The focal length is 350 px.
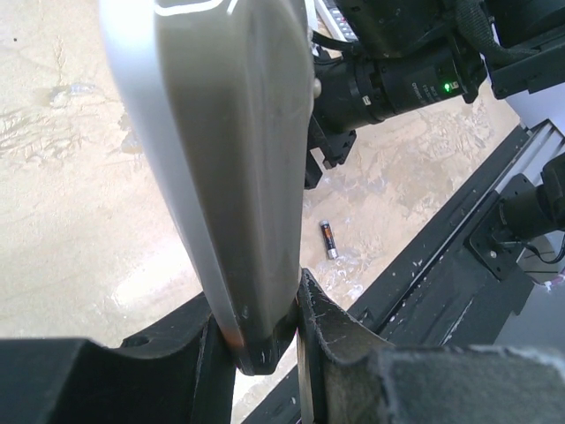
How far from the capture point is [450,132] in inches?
21.08

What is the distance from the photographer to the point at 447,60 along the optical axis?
214mm

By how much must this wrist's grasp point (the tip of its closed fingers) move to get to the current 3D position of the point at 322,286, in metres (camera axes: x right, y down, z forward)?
(0.044, 0.051, 0.213)

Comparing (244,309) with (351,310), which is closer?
(244,309)

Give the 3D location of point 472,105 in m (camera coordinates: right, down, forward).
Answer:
(0.317, -0.187, 0.585)

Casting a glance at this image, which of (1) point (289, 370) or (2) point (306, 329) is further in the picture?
(1) point (289, 370)

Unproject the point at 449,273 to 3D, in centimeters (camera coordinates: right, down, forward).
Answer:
(20.1, 7.3, 42.5)

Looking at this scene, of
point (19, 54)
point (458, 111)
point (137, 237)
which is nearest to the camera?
point (137, 237)

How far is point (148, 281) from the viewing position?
0.30m

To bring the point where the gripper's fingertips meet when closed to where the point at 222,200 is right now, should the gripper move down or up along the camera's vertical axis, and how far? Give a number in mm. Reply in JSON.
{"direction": "up", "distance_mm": 27}

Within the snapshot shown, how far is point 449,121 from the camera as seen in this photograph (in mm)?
545

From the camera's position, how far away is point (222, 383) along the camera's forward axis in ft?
0.29

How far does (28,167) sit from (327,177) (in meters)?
0.30

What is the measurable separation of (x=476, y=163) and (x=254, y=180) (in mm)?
561

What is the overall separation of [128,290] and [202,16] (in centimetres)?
29.3

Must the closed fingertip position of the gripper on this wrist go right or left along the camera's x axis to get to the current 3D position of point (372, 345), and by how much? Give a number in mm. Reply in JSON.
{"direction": "right", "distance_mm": 26}

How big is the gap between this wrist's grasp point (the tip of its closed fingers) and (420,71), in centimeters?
17.1

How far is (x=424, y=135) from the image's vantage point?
50.9cm

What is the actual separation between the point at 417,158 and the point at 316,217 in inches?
7.76

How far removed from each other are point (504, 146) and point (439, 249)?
10.87 inches

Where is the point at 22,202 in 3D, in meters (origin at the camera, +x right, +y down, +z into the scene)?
(-0.224, -0.010, 0.287)

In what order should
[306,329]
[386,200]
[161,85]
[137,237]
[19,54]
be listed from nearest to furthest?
[161,85] → [306,329] → [137,237] → [19,54] → [386,200]

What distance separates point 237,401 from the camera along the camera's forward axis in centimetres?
29.3

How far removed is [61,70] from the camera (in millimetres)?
341

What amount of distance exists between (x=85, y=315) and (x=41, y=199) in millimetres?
108

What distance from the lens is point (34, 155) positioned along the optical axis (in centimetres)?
30.3

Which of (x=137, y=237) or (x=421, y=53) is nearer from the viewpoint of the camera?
(x=421, y=53)
